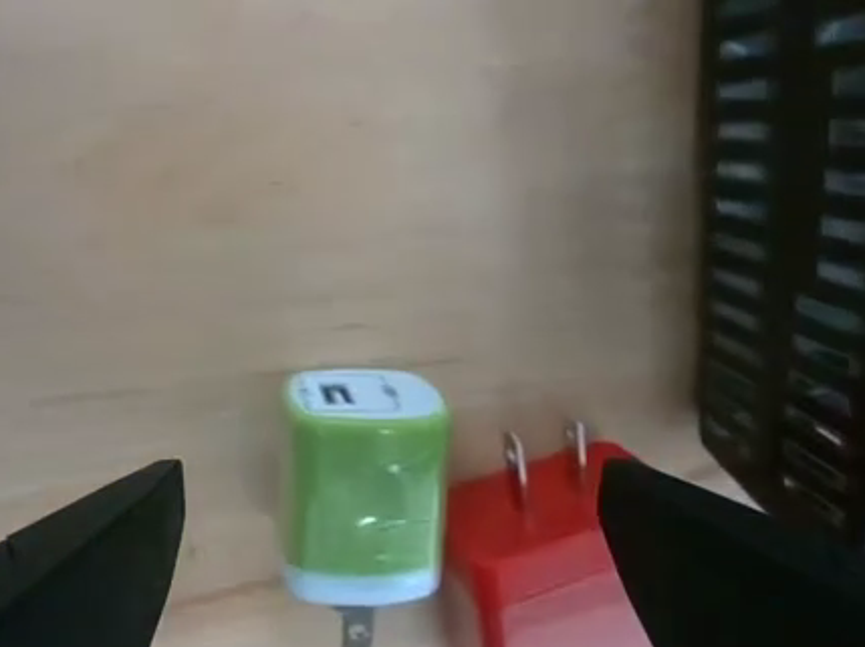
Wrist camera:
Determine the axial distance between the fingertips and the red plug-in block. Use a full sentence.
For the fingertips to be even with the red plug-in block, the arm must advance 0.5 cm.

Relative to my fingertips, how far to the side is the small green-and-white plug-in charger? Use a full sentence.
The left/right gap between the gripper fingers and the small green-and-white plug-in charger measures 0.6 cm left.

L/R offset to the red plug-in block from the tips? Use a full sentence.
With respect to the gripper tips, the lateral displacement of the red plug-in block is 3.1 cm right.

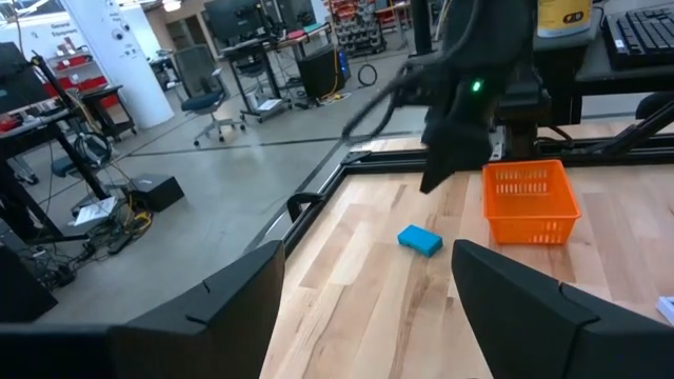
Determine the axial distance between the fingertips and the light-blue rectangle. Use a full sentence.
For the fingertips to be even with the light-blue rectangle, the arm must advance 36.7 cm.

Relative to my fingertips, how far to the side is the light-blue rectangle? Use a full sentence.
The left/right gap between the gripper fingers and the light-blue rectangle measures 10.9 cm right.

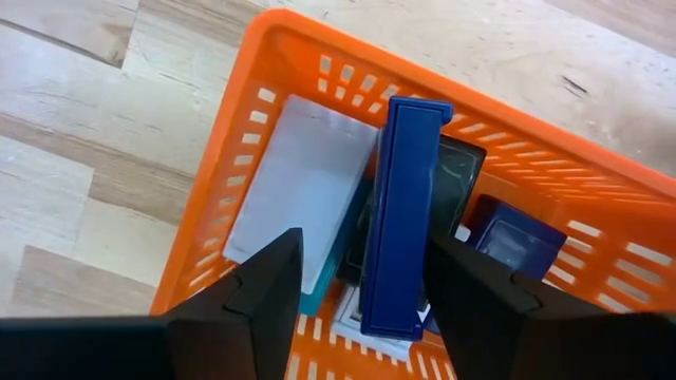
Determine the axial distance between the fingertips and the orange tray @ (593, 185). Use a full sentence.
For the fingertips to be even with the orange tray @ (593, 185), the arm must advance 1.8 cm.

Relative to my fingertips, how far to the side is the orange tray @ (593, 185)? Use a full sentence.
The left/right gap between the gripper fingers and the orange tray @ (593, 185) measures 8.1 cm right.

